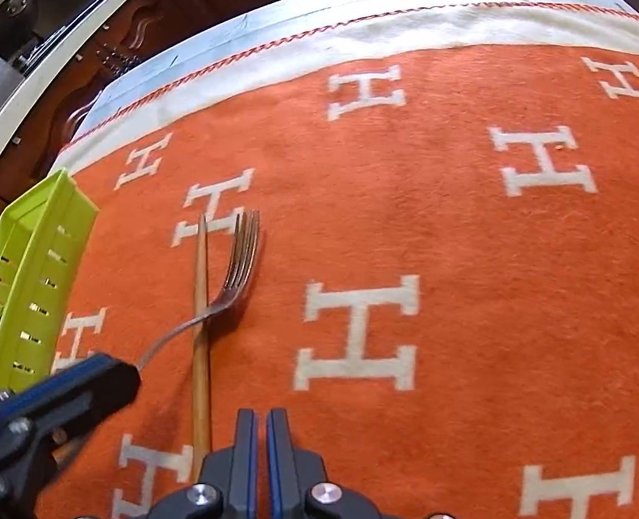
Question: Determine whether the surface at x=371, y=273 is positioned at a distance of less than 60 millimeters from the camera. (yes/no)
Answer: No.

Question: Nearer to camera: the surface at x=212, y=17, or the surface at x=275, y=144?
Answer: The surface at x=275, y=144.

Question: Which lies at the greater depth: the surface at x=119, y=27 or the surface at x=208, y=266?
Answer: The surface at x=119, y=27.

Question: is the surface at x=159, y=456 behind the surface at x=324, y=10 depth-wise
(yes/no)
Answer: No.

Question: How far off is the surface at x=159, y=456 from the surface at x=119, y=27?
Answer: 867 millimeters.

